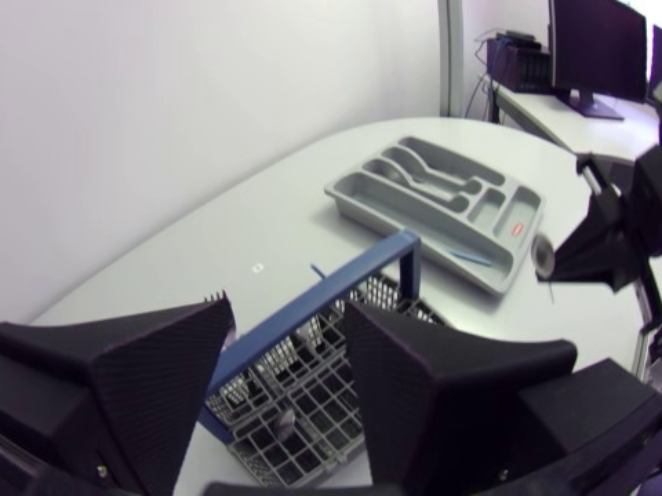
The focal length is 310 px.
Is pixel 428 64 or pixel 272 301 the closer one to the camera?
pixel 272 301

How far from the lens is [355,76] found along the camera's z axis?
84.0cm

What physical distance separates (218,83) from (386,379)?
68.3cm

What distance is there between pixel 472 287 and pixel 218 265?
42.5cm

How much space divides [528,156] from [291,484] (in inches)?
33.21

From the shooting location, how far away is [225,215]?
634 mm

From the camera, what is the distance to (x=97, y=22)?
0.32m

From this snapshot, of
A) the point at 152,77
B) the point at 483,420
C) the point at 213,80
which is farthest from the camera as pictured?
the point at 213,80

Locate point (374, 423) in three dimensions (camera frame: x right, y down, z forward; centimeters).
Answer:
(1.2, 4.6, 7.2)

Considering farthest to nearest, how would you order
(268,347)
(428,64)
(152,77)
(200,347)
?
(428,64), (152,77), (268,347), (200,347)

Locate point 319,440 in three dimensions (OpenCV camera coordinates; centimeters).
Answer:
(-0.6, 15.3, 21.4)

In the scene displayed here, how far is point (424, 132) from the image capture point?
2.646 feet

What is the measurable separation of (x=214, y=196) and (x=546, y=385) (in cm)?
75.0

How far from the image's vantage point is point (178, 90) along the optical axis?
0.52 metres

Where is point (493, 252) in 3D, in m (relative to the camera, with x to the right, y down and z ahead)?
(0.262, 0.012, 0.457)

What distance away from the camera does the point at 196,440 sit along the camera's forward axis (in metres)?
0.31

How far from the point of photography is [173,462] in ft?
0.22

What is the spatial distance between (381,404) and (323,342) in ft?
0.73

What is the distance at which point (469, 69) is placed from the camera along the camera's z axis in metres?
1.30

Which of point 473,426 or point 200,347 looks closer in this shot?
point 473,426

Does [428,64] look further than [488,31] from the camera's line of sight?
No

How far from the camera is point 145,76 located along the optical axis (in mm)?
453

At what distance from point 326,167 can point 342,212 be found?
19.3 centimetres
